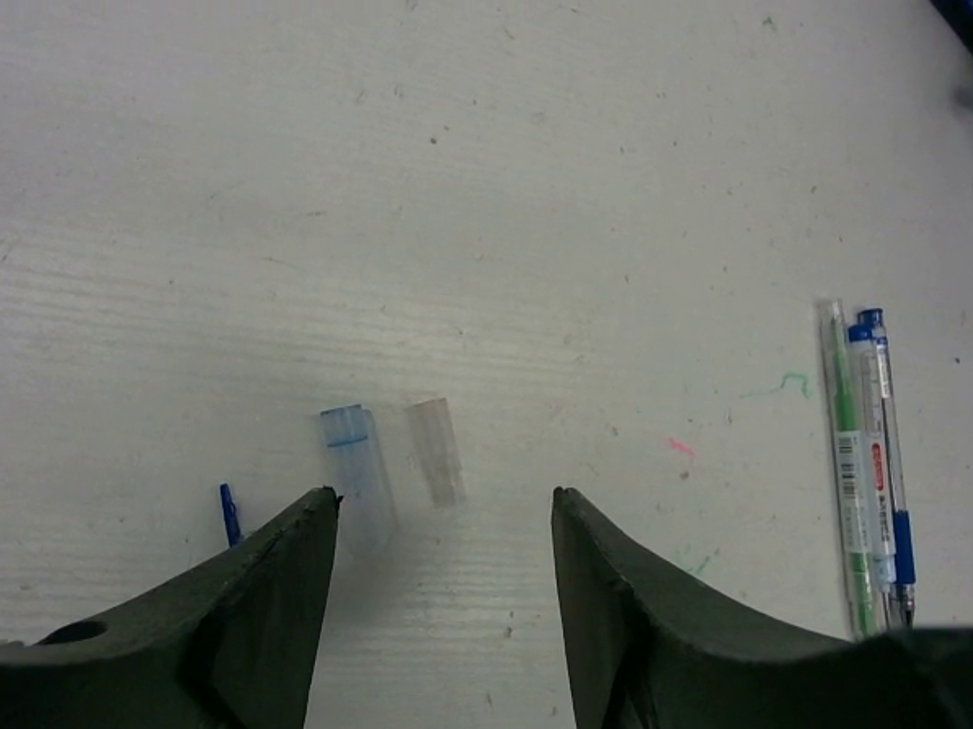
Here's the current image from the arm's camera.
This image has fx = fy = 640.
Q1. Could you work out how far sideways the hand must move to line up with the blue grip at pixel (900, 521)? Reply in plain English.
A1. The lateral move that lines the hand up with the blue grip at pixel (900, 521) is 17.5 cm right.

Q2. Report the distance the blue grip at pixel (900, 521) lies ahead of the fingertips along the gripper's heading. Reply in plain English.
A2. The blue grip at pixel (900, 521) lies ahead of the gripper tips, along the gripper axis, by 5.0 cm.

